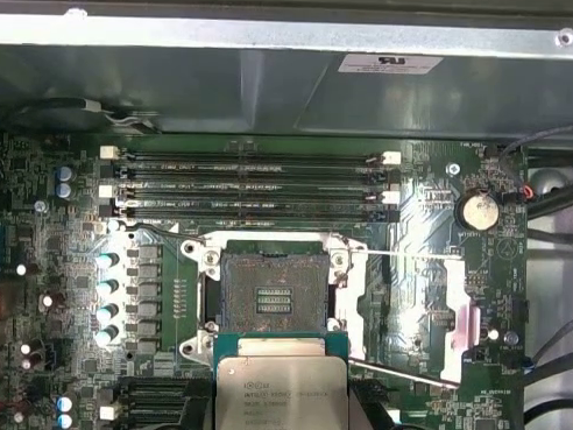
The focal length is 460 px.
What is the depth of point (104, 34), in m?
0.106
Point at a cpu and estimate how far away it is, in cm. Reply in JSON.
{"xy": [278, 414], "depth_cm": 14.5}
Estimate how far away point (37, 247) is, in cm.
25.5
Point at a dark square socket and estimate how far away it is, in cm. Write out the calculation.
Position in the image: (275, 289)
Endpoints: (223, 293), (327, 293)
Apparent size = 327 − 223 = 104 px
Actual size ≈ 5.8 cm
Depth = focal length × actual size / apparent size = 460 × 5.8 / 104 = 25.7 cm
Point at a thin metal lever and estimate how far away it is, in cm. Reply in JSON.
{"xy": [412, 254], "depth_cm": 25.9}
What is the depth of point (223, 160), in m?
0.255
